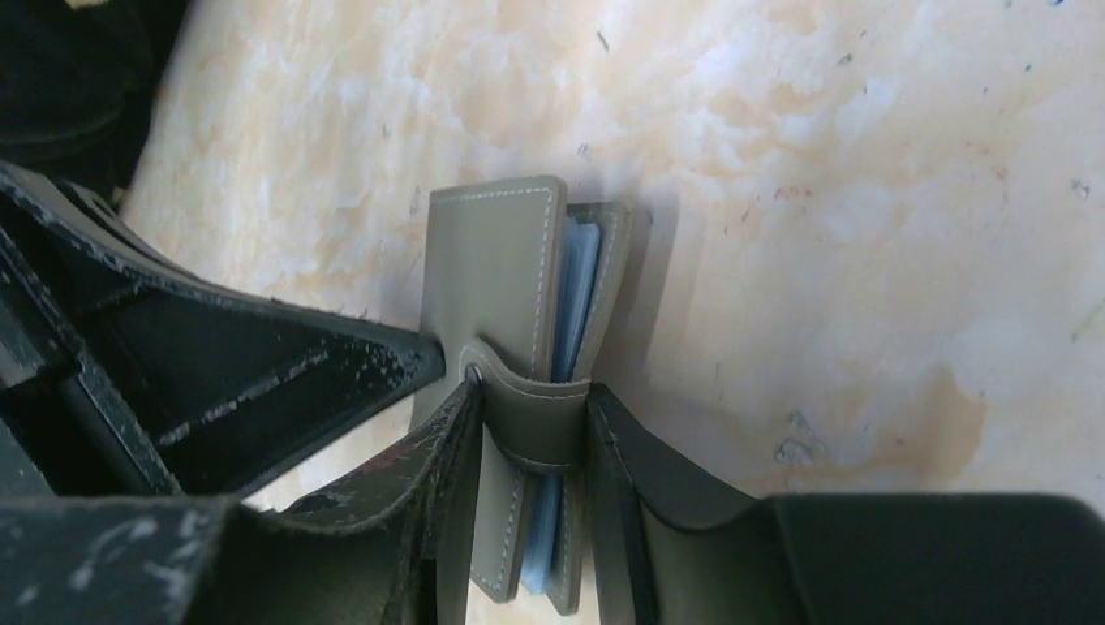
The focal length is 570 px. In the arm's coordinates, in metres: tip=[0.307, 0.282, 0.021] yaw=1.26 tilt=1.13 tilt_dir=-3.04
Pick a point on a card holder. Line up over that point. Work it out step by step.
Card holder: pixel (497, 222)
Going straight down, the gripper lands at: (537, 393)
Gap right in the picture ≈ -0.006 m
Gap up in the picture ≈ 0.045 m
Picture right, in the arm's axes = (cos(yaw), sin(yaw)) = (cos(1.26), sin(1.26)) = (0.306, 0.952)
Picture up, in the arm's axes = (-sin(yaw), cos(yaw)) = (-0.952, 0.306)
Move = gap right * picture right + gap up * picture up = -0.006 * (0.306, 0.952) + 0.045 * (-0.952, 0.306) = (-0.045, 0.008) m
Goal = tip + move = (0.307, 0.282) + (-0.045, 0.008) = (0.262, 0.290) m
Distance to move = sqrt((-0.045)^2 + 0.008^2) = 0.046 m
Lined up before moving (within 0.02 m)? 0.046 >= 0.02, so no
